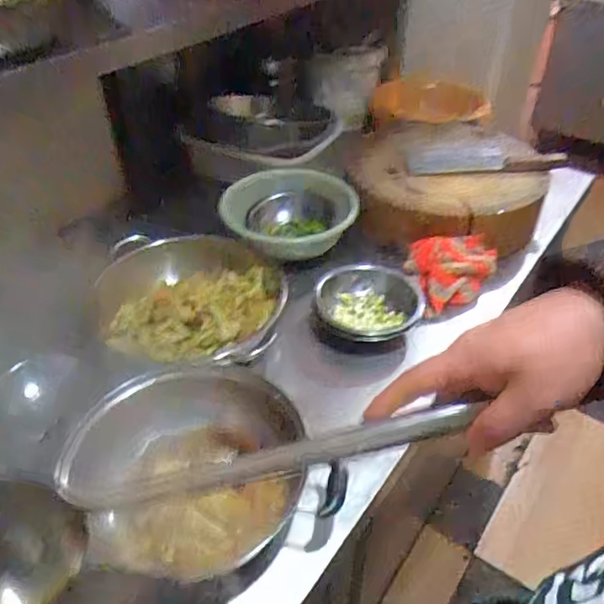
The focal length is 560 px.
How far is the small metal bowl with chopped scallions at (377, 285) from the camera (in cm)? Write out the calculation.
Edges: (313, 303), (425, 303)
Physical span ≈ 18.0 cm
Span in the image = 425 - 313 = 112 px
Depth = focal length × physical span / span in the image = 560 × 18.0 / 112 = 90.0 cm
